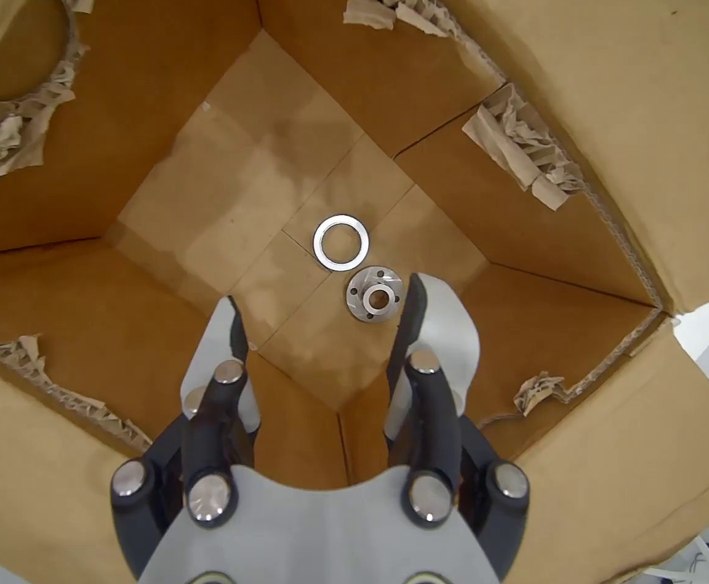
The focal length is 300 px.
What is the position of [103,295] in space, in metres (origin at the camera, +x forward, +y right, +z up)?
(0.195, -0.175, -0.004)

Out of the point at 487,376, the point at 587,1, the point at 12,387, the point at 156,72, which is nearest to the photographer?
the point at 587,1

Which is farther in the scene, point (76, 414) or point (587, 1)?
point (76, 414)

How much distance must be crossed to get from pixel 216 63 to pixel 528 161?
0.714ft

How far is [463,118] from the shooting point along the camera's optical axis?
0.470ft

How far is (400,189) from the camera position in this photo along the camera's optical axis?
10.45 inches

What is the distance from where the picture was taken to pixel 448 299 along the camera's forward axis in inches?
3.83

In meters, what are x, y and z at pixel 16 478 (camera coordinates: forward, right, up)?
(0.123, -0.160, -0.090)

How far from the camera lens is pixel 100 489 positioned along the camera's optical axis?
0.434 feet

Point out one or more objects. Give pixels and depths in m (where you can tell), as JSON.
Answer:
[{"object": "flanged hub", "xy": [375, 295], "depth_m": 0.283}, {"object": "flat metal ring", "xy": [342, 244]}]

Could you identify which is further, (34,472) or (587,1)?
(34,472)

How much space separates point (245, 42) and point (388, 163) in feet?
0.477

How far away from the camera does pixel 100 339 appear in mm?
168

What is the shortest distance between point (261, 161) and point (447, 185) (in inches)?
5.99

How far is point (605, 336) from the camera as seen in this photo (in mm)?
168

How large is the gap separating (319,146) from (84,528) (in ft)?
0.936

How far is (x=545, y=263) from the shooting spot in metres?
0.214

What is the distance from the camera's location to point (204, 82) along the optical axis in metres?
0.203
